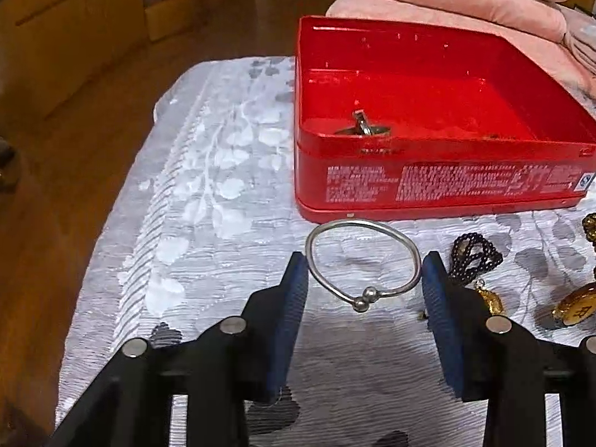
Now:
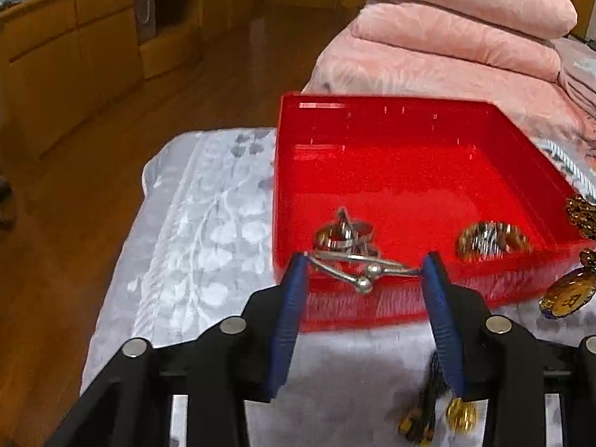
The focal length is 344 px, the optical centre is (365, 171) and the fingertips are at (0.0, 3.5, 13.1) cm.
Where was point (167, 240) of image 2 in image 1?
[183, 144]
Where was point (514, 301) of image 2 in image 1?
[528, 201]
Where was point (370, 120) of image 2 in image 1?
[385, 45]
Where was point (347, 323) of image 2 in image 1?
[364, 208]
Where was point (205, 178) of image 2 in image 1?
[221, 93]
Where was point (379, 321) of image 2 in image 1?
[399, 207]
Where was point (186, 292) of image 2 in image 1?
[200, 187]
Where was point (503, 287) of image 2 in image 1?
[518, 182]
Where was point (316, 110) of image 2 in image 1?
[334, 32]
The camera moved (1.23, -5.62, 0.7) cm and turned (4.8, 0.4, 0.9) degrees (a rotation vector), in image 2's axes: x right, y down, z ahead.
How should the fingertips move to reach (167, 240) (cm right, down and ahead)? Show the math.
Match in image 1: (183, 144)
Lens distortion: too large to triangulate
Estimated depth ≈ 24.8 cm
Right of the camera ≈ -16.5 cm
Down from the camera ≈ 5.7 cm
Offset = (right, down, depth) − fingertips = (-16.5, 5.7, 24.8) − (0.0, 3.5, 13.1) = (-16.5, 2.2, 11.7) cm
Would closing now pinch that exact spot? no
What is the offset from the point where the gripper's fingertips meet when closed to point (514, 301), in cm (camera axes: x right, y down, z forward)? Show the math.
Match in image 1: (528, 201)
Lens distortion: too large to triangulate
Estimated depth ≈ 23.8 cm
Right of the camera ≈ 11.7 cm
Down from the camera ≈ 10.2 cm
Offset = (right, down, depth) − fingertips = (11.7, 10.2, 23.8) − (0.0, 3.5, 13.1) = (11.7, 6.7, 10.7) cm
Would closing now pinch that exact spot? no
